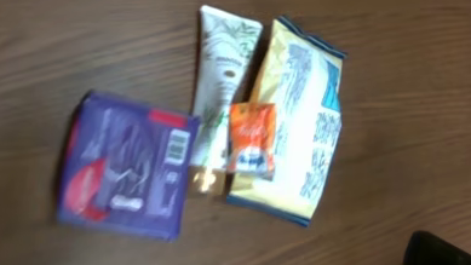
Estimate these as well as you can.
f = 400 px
Quick one: is the small orange packet under 7 cm wide?
[A] Yes [B] No
A
The small orange packet — how long is it?
[A] 4 cm [B] 8 cm
B
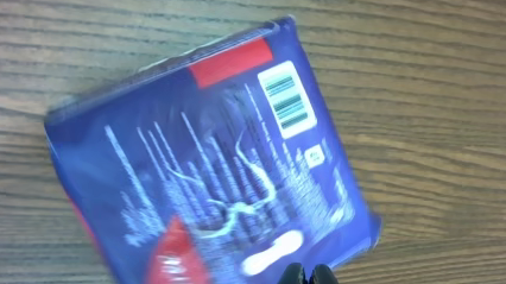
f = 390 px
The barcode — how long is it? Round it.
3 cm.
